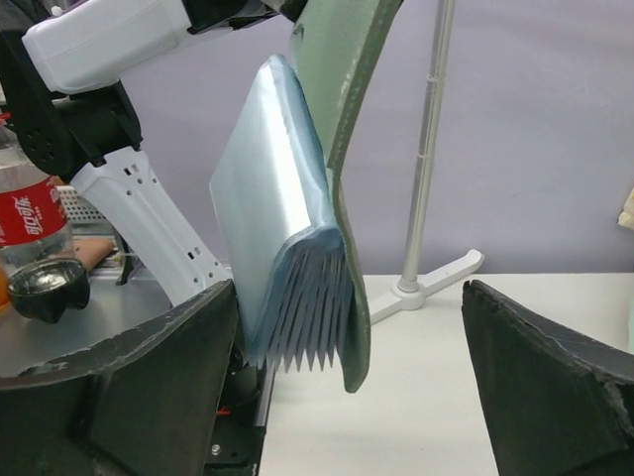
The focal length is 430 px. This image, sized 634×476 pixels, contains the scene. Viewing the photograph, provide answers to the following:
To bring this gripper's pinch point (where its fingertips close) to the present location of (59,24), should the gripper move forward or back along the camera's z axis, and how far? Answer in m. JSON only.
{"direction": "forward", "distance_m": 0.209}

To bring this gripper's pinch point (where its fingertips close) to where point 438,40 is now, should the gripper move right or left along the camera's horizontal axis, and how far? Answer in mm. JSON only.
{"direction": "right", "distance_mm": 134}

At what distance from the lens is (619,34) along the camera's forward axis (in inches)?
23.39

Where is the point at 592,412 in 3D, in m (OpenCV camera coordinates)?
(0.045, 0.028, 0.065)

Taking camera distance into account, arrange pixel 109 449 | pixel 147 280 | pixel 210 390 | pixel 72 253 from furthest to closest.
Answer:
1. pixel 147 280
2. pixel 72 253
3. pixel 210 390
4. pixel 109 449

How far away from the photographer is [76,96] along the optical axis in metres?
0.415

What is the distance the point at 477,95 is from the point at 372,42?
63.5cm

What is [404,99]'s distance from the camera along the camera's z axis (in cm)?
66.7

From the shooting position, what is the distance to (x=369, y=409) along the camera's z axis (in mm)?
530

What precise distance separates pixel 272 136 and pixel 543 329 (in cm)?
8.7

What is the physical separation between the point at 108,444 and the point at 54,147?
0.406 meters

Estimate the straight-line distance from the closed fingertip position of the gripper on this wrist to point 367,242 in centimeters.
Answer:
65.8

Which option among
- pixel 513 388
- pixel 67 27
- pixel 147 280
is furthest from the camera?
pixel 147 280

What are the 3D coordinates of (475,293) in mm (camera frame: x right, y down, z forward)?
(50, 17, 130)

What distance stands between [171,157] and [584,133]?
2.262 ft

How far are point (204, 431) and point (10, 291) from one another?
68.5 centimetres

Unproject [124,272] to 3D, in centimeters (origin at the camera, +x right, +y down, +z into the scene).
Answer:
(-34.1, 6.1, 79.2)

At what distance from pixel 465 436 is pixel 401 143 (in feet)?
1.468

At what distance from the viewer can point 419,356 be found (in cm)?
59.9

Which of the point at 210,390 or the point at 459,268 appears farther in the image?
the point at 459,268

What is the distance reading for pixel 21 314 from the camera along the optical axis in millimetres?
712

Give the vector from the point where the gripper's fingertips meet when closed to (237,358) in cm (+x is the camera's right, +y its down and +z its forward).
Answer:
(-9.5, 11.2, 31.7)

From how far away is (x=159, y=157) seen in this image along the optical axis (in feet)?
2.424

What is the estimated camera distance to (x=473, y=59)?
2.067 ft

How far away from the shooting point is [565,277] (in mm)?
749

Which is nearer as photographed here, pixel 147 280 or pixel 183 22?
pixel 183 22
